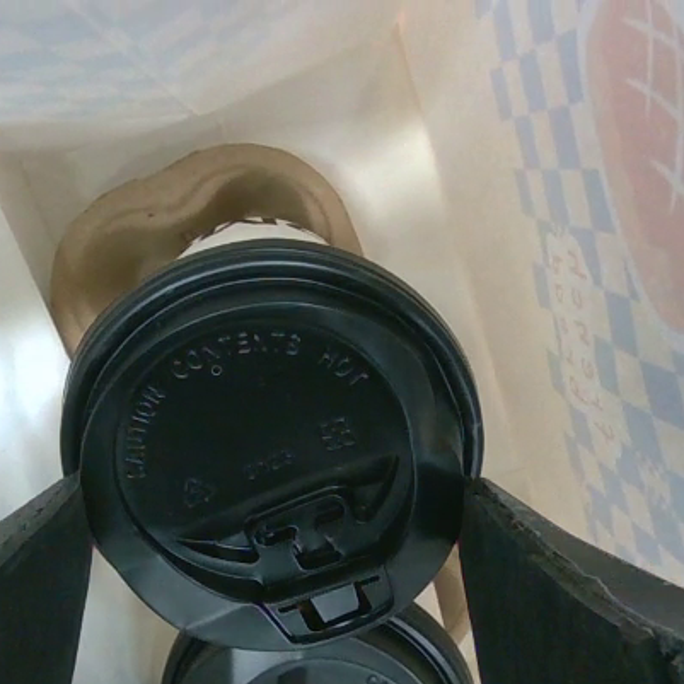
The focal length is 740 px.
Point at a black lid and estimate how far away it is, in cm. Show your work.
Location: (270, 413)
Edges: (196, 254), (359, 630)
Size in pixels = sqrt((359 - 196)**2 + (630 - 254)**2) = 410 px
Actual size ~ 8.4 cm
Depth = focal length * actual size / size in pixels = 740 * 8.4 / 410 = 15.2 cm
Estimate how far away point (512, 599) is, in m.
0.11
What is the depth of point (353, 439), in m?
0.14
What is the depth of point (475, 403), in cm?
14.5
